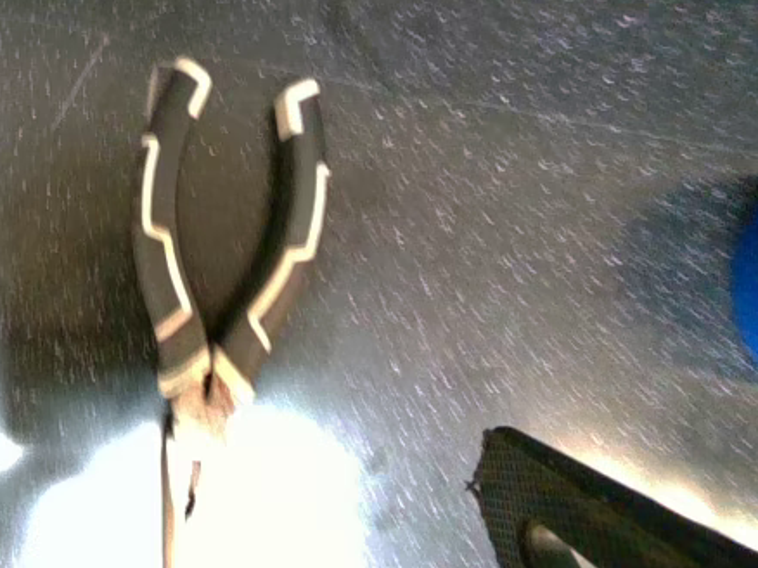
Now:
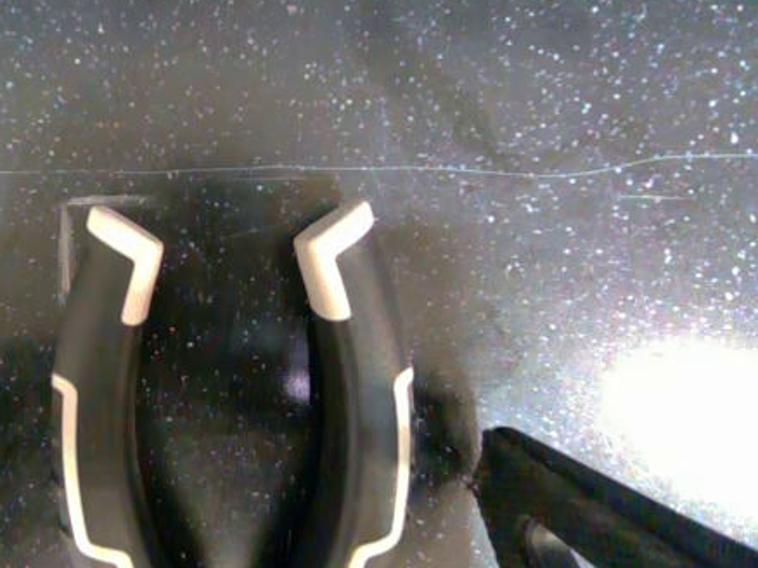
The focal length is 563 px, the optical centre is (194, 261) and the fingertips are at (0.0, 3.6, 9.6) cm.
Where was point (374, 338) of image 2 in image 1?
[311, 147]
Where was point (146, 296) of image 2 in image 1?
[201, 104]
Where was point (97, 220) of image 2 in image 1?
[182, 63]
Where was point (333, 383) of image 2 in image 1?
[287, 170]
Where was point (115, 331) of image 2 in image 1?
[183, 118]
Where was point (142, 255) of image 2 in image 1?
[202, 80]
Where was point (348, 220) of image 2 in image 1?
[307, 83]
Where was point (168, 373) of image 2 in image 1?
[197, 168]
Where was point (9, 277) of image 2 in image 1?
[119, 98]
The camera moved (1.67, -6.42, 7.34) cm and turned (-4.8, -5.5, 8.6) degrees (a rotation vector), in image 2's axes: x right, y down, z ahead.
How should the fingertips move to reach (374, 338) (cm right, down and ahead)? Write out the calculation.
Same point in image 1: (311, 147)
Lens distortion: small
With the camera's turn undone = (311, 147) rotated by (4.8, 5.5, -8.6) degrees = (349, 72)
Shift in y = 72 - 338 = -266 px
Pixels from centre = 72 - 261 = -189 px
Depth = (focal length · move down - pixels from centre · move ahead) / shift = (563 · (-6.42) - (-189) · 7.34) / (-266) = (-3614.46 - (-1387.26)) / (-266) = -2227.2 / (-266) = 8.4 cm
Right of the camera = (x - centre x) · depth / focal length = (374 - 194) · 8.4 / 563 = 2.7 cm
Down from the camera = (y - centre y) · depth / focal length = (338 - 261) · 8.4 / 563 = 1.1 cm
From the fingertips = (right, down, depth) - fingertips = (2.7, 1.1, 8.4) - (0.0, 3.6, 9.6) = (2.7, -2.5, -1.2) cm
If I closed now, would that point be between the fingertips? no
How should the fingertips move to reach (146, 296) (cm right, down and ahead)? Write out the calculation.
Same point in image 1: (201, 104)
Lens distortion: small
With the camera's turn undone = (201, 104) rotated by (4.8, 5.5, -8.6) degrees = (228, 48)
Shift in y = 48 - 296 = -248 px
Pixels from centre = 48 - 261 = -213 px
Depth = (focal length · move down - pixels from centre · move ahead) / shift = (563 · (-6.42) - (-213) · 7.34) / (-248) = (-3614.46 - (-1563.42)) / (-248) = -2051.04 / (-248) = 8.3 cm
Right of the camera = (x - centre x) · depth / focal length = (146 - 194) · 8.3 / 563 = -0.7 cm
Down from the camera = (y - centre y) · depth / focal length = (296 - 261) · 8.3 / 563 = 0.5 cm
From the fingertips = (right, down, depth) - fingertips = (-0.7, 0.5, 8.3) - (0.0, 3.6, 9.6) = (-0.7, -3.1, -1.3) cm
If I closed now, would that point be between the fingertips? no
